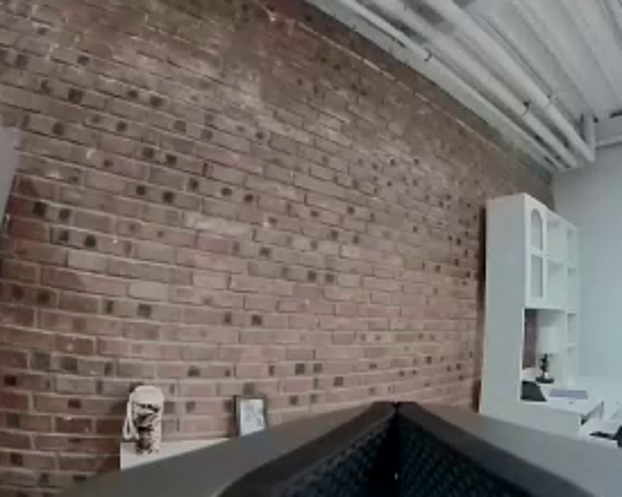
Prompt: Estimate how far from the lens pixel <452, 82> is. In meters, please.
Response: ~1.640 m

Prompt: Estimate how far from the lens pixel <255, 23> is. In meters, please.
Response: ~1.207 m

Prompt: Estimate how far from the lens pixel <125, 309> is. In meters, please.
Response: ~0.961 m

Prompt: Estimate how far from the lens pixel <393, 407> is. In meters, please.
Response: ~0.102 m

